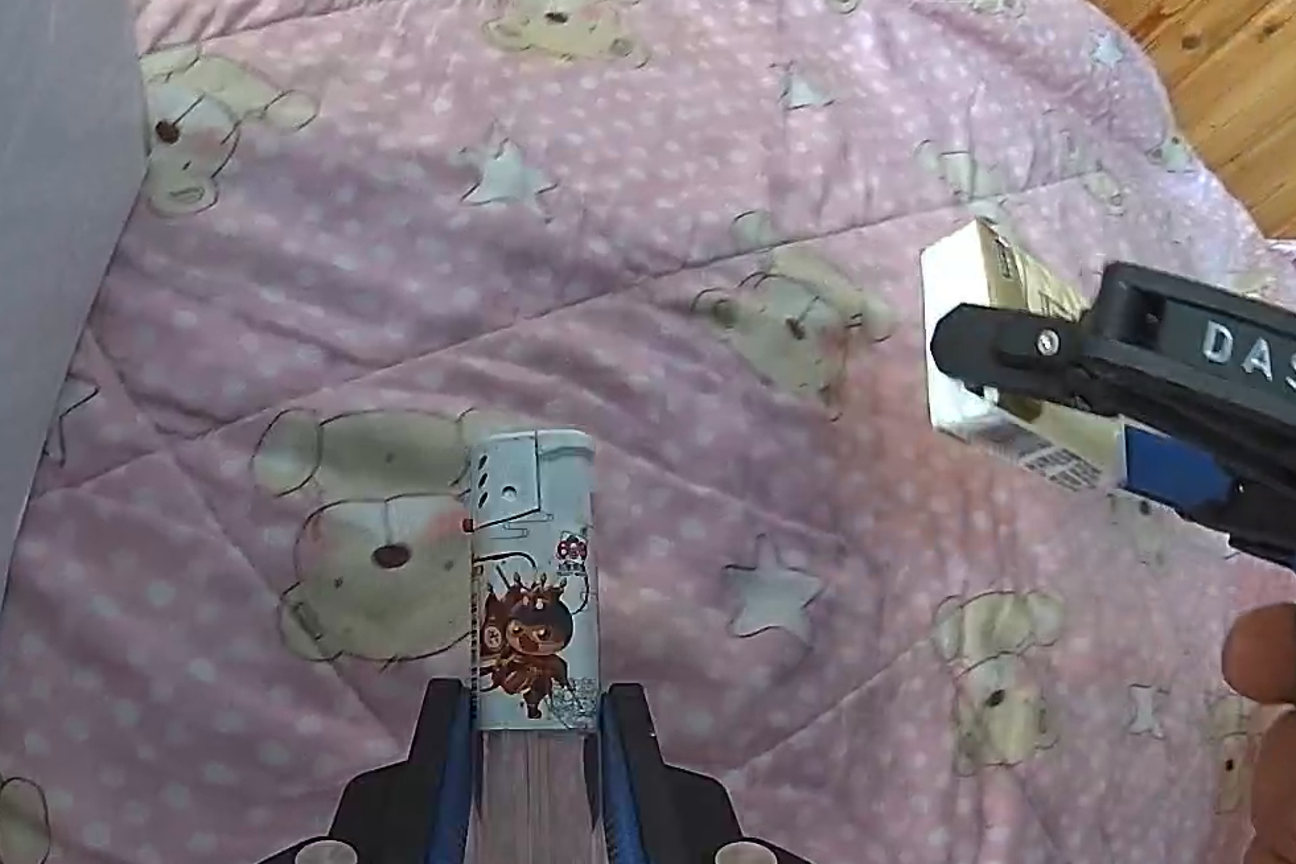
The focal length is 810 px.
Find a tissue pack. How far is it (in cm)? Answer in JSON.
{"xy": [1008, 287], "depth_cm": 16.9}
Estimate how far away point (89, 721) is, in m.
0.138
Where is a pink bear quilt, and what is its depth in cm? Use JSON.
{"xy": [599, 128], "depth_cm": 21.8}
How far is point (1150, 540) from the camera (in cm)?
24.7
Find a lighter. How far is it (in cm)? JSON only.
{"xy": [533, 577], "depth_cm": 11.9}
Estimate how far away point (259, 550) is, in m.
0.159
